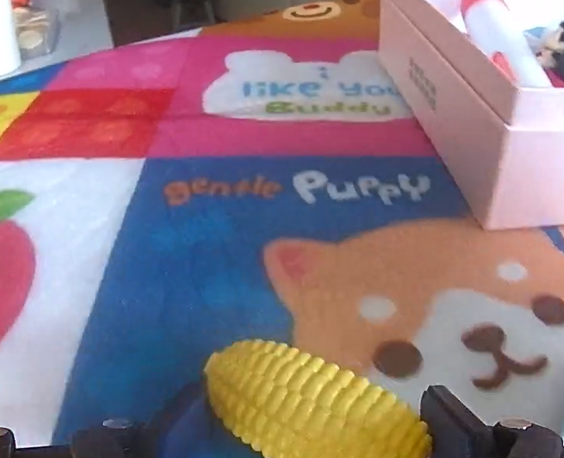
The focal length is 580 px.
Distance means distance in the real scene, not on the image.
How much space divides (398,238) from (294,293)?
0.053m

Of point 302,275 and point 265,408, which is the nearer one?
point 265,408

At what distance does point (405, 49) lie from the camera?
319 mm

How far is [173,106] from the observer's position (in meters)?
0.344

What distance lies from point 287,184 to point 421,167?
0.221 ft

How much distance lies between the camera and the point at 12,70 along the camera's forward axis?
2.515 feet

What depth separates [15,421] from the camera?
6.30 inches

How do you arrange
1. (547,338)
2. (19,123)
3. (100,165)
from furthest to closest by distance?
(19,123) > (100,165) > (547,338)

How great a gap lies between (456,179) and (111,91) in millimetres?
228

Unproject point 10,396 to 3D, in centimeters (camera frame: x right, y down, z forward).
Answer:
(-8.9, 5.3, 16.8)

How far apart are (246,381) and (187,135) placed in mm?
196

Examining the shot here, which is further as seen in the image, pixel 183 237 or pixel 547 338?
pixel 183 237

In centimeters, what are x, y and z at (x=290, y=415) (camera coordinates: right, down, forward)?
(0.2, 4.3, 12.8)

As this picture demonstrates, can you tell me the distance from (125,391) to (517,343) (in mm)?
130

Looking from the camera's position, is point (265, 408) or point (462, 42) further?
point (462, 42)

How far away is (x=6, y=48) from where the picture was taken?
0.741 metres

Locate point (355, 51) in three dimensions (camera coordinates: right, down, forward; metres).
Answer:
(0.054, -0.133, 0.418)

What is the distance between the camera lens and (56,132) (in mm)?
312

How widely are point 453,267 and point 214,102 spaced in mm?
192

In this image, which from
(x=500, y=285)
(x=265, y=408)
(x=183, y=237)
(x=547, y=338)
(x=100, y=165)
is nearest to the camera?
(x=265, y=408)

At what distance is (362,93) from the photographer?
35.4 centimetres

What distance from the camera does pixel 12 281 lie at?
0.213m

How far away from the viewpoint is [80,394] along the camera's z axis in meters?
0.169
